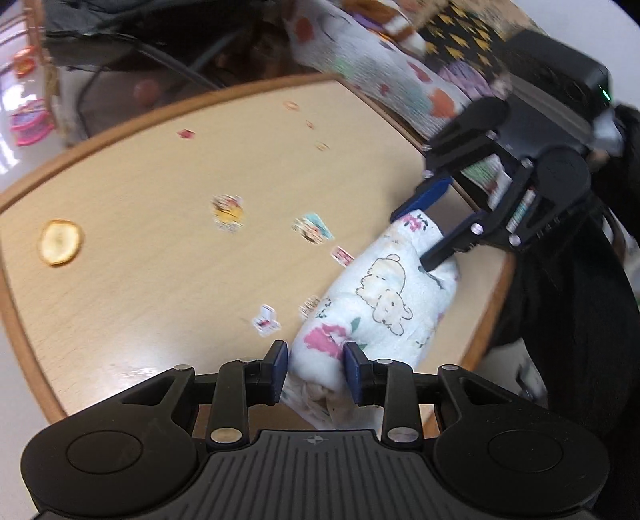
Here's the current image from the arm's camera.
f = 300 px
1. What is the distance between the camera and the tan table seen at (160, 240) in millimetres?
165
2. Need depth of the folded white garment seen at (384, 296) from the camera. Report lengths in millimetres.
177
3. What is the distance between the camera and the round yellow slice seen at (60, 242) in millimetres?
135
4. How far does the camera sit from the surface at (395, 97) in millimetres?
807
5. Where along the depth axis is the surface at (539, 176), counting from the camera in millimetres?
150
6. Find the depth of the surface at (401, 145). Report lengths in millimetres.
319
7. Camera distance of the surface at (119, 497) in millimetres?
34
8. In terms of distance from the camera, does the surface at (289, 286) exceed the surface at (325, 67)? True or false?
false
